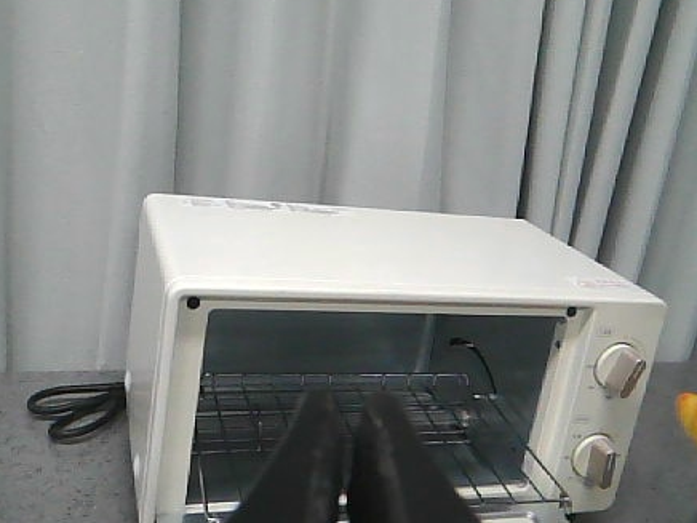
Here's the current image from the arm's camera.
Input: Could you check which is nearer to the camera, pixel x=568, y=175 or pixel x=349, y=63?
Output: Pixel x=349, y=63 is nearer the lens.
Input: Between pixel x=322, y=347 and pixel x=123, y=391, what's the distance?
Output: Somewhere around 17.7 cm.
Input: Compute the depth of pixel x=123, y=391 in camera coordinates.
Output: The depth is 69.9 cm.
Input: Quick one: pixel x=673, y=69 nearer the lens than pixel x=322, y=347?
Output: no
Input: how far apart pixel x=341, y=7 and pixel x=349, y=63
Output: Around 5.2 cm, point to point.
